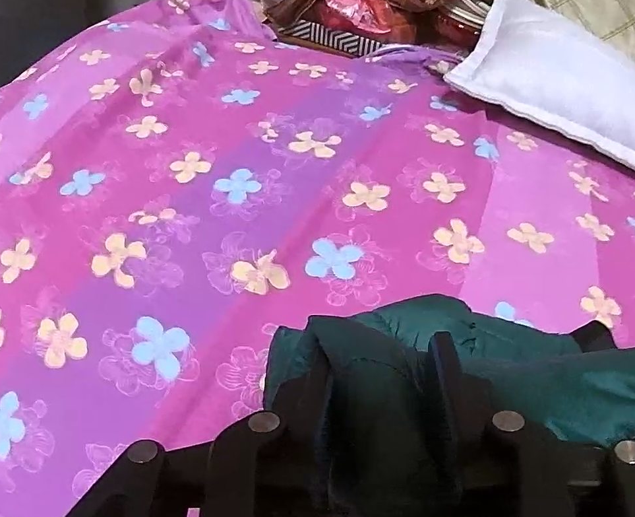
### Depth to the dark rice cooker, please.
Dark rice cooker not visible

### Where in the image can you see a white pillow?
column 573, row 108

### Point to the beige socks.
Not in the image

